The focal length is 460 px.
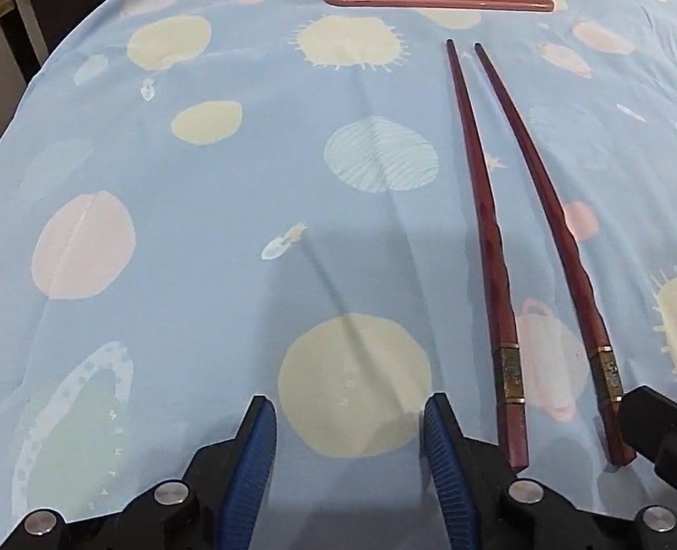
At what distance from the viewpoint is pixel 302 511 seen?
0.365 feet

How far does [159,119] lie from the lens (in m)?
0.198

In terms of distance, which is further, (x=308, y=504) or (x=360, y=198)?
(x=360, y=198)

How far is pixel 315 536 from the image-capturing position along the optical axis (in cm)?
10.7

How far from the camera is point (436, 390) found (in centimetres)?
13.2

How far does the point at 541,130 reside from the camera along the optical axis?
0.662ft

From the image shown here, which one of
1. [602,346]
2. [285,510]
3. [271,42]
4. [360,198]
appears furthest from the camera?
[271,42]

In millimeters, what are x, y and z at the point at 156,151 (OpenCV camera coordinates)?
(-80, -55, 186)

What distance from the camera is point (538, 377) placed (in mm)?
135

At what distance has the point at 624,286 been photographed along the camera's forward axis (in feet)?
0.503

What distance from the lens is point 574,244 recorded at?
0.162m

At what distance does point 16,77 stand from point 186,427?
2.023ft

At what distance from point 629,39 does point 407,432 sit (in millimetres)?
344

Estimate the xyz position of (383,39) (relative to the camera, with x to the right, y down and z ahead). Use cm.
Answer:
(2.5, -13.8, 24.3)

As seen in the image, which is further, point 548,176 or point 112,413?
point 548,176

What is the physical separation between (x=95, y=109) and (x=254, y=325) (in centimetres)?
15.8

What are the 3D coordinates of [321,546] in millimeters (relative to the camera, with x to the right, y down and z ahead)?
(-5, 71, 106)

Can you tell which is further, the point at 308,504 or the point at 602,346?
the point at 602,346

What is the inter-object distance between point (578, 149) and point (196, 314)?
0.611 feet

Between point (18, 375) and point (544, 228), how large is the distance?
20.3cm

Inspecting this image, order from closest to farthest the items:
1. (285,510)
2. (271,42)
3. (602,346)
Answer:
(285,510) < (602,346) < (271,42)

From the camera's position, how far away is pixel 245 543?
8.1 centimetres

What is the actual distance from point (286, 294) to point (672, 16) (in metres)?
0.464
